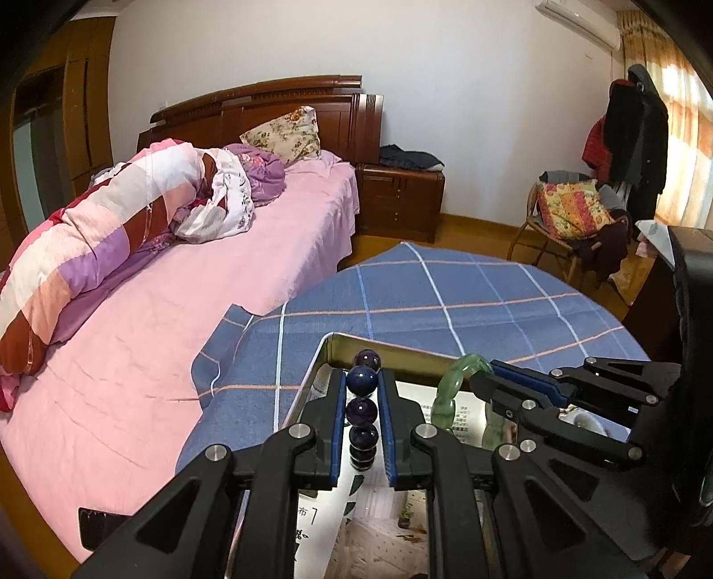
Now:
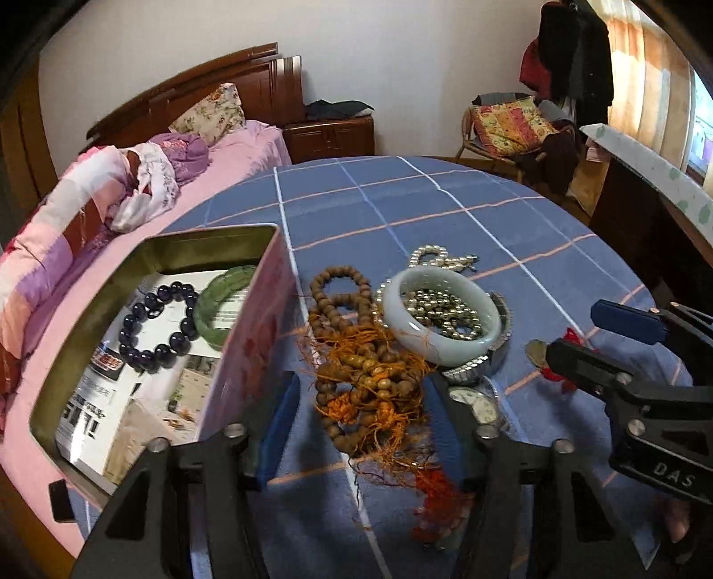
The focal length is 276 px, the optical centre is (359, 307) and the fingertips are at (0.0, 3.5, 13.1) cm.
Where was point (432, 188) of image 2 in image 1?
[554, 314]
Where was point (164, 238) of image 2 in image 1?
[352, 340]
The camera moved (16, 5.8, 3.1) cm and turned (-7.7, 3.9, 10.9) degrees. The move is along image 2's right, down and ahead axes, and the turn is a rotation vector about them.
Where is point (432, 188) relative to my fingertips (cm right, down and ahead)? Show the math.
Match in image 1: (554, 314)
Lens distortion: too large to triangulate
Depth ≈ 29.7 cm
Right of the camera ≈ 8.7 cm
Down from the camera ≈ -14.1 cm
From the fingertips = (right, down, depth) − fingertips = (8.7, -14.1, 29.7) − (0.0, 3.5, 13.1) = (8.7, -17.6, 16.6) cm
Between the fingers? no
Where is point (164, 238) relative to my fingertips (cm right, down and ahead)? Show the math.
Match in image 1: (352, 340)
Lens distortion: too large to triangulate
Depth ≈ 19.1 cm
Right of the camera ≈ -17.1 cm
Down from the camera ≈ -6.1 cm
From the fingertips = (right, down, depth) − fingertips = (-17.1, -6.1, 19.1) − (0.0, 3.5, 13.1) = (-17.1, -9.6, 6.0) cm
Between the fingers? no
